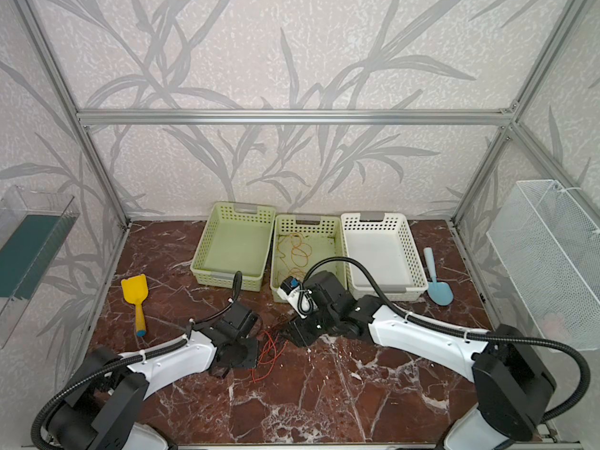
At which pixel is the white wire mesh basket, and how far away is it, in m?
(581, 288), 0.634 m
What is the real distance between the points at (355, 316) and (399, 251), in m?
0.590
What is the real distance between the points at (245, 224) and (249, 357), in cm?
52.7
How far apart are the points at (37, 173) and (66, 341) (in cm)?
44.4
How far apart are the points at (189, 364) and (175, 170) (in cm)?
72.6
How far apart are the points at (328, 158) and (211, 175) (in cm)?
37.9
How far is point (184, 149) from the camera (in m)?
1.066
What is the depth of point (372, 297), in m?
0.651
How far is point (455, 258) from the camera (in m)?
1.140
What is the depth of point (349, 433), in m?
0.801
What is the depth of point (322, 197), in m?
1.217
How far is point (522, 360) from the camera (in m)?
0.468
